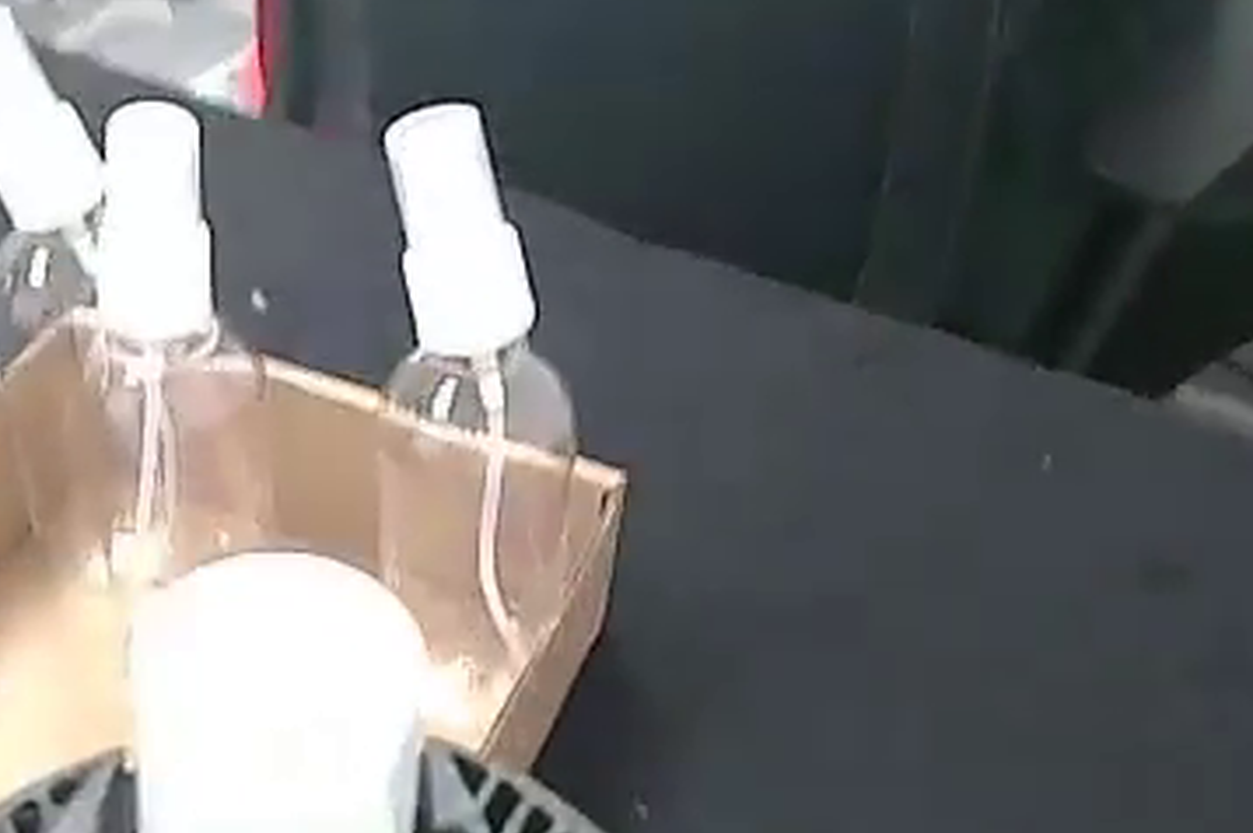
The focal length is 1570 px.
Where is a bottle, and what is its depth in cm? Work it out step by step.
Location: (477, 467)
Opposite edges: (394, 420), (573, 424)
Apparent span = √((573 − 394)² + (424 − 420)²) = 179 px
Real span ≈ 3.6 cm
Distance = focal length × real span ÷ apparent span = 1570 × 3.6 ÷ 179 = 31.6 cm
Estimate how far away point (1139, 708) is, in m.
0.359
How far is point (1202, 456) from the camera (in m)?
0.412
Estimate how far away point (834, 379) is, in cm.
43.2
